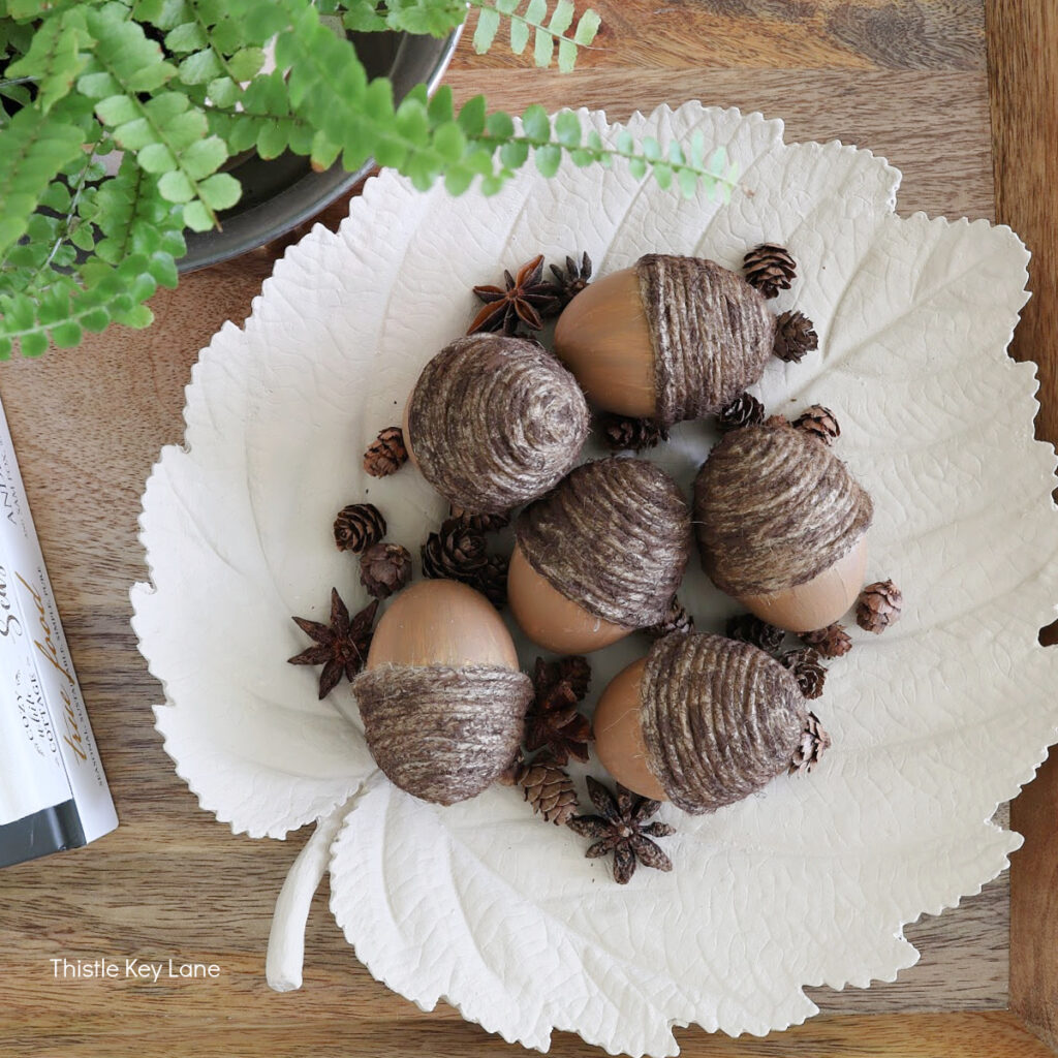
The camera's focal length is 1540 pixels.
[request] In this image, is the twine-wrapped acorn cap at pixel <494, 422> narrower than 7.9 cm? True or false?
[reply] true
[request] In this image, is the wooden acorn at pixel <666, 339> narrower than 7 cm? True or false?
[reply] true
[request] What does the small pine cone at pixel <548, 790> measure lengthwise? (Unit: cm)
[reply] Roughly 2.0 cm.
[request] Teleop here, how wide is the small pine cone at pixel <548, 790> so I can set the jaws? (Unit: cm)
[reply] Maybe 1.4 cm.
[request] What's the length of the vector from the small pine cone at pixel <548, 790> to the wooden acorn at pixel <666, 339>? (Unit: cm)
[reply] Straight line: 13.7 cm.
